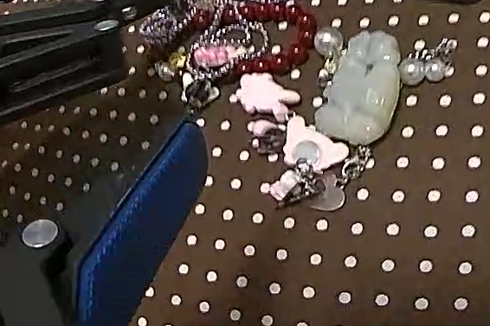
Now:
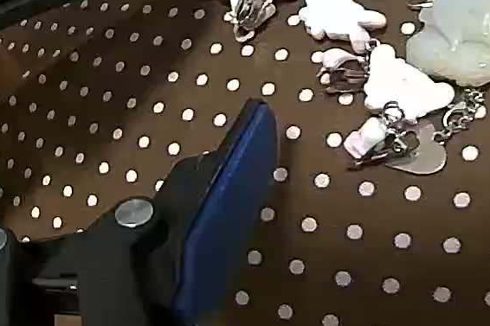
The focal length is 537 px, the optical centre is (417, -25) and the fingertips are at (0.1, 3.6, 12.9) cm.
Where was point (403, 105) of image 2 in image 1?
[311, 160]
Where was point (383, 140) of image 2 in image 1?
[296, 186]
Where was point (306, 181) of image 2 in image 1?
[246, 219]
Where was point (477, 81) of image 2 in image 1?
[365, 141]
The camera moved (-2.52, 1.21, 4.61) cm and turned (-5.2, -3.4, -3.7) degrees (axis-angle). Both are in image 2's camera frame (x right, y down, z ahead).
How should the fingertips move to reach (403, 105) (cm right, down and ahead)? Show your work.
Match in image 1: (311, 160)
Lens distortion: too large to triangulate
Depth ≈ 13.1 cm
Right of the camera = (x − centre x) × depth ÷ focal length = (403 − 417) × 13.1 ÷ 537 = -0.3 cm
Down from the camera = (y − centre y) × depth ÷ focal length = (105 − (-25)) × 13.1 ÷ 537 = 3.2 cm
Offset = (right, down, depth) − fingertips = (-0.3, 3.2, 13.1) − (0.1, 3.6, 12.9) = (-0.4, -0.4, 0.2) cm
Between the fingers? yes
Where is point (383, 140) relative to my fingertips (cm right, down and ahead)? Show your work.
Match in image 1: (296, 186)
Lens distortion: too large to triangulate
Depth ≈ 12.7 cm
Right of the camera = (x − centre x) × depth ÷ focal length = (383 − 417) × 12.7 ÷ 537 = -0.8 cm
Down from the camera = (y − centre y) × depth ÷ focal length = (140 − (-25)) × 12.7 ÷ 537 = 3.9 cm
Offset = (right, down, depth) − fingertips = (-0.8, 3.9, 12.7) − (0.1, 3.6, 12.9) = (-0.9, 0.3, -0.2) cm
Between the fingers? yes
